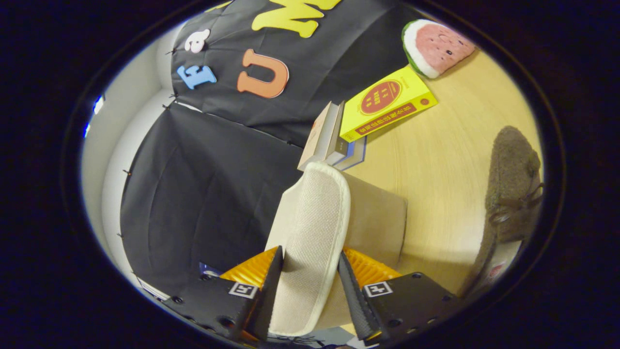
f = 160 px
Depth estimate for the yellow book located at (387, 102), please. Use inches. Leave out the unit.

12

Depth-wise, point (198, 246) or the wooden table located at (445, 160): which comes first?

wooden table located at (445, 160)

Between point (417, 258) and point (240, 237), which is further from where the shot was taken?

point (240, 237)

